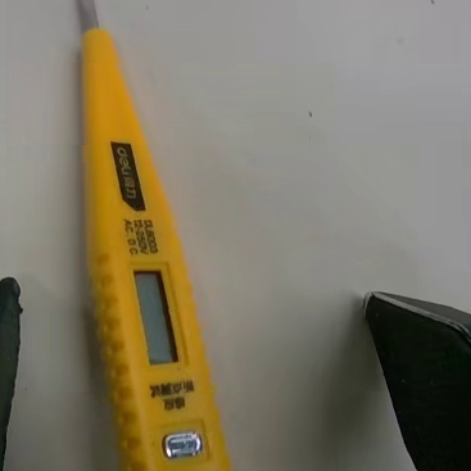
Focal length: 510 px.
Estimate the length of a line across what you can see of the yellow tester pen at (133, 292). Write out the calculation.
Real size ≈ 1.8 cm
Edge pixels: (95, 300), (188, 282)
Size in the image = √((188 − 95)² + (300 − 282)²) = 95 px
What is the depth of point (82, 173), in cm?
10.6
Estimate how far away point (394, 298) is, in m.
0.09
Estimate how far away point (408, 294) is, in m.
0.11
